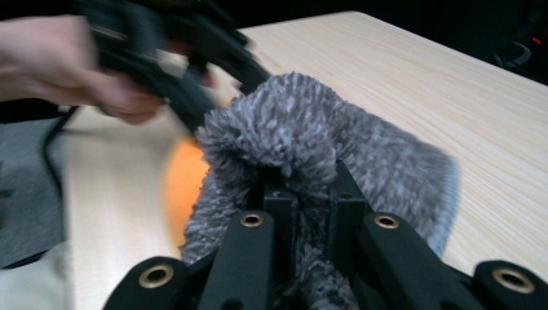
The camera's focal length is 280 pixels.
[request] How far is the grey fuzzy cloth near x=310, y=129 from where the picture was taken, in cm? Digits only.
[reply] 8
[request] How far is the spot at pixel x=361, y=296 from where the picture was taken, in cm? Digits only.
[reply] 6
[request] How far is the spot at pixel x=233, y=173 from where the picture was taken, in cm? Digits only.
[reply] 9
[request] How far is the spot at pixel x=482, y=124 from where the picture was taken, in cm? Digits only.
[reply] 33
[request] How far is the spot at pixel x=101, y=204 from where the picture was taken, in cm? Digits only.
[reply] 23
[request] How far is the spot at pixel x=354, y=165 from where the picture was taken, in cm? Digits only.
[reply] 11
